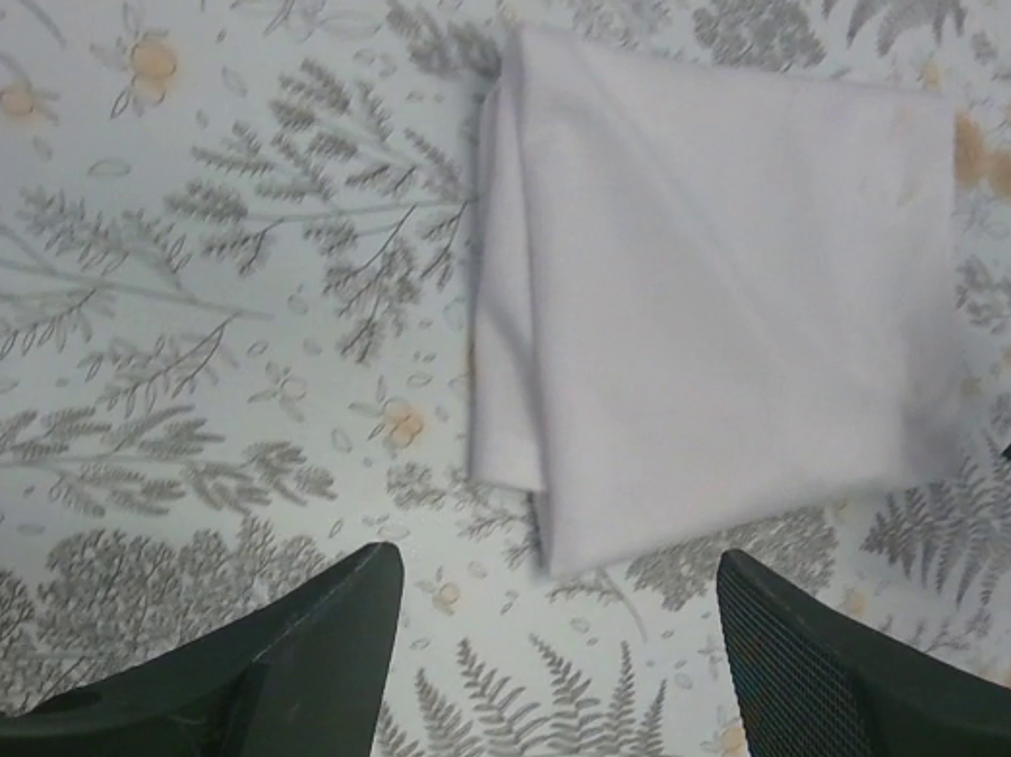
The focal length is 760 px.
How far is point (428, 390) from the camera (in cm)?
28.5
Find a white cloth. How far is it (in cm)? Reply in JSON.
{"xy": [719, 320], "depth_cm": 30.7}
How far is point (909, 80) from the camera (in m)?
0.390
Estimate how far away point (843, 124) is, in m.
0.341
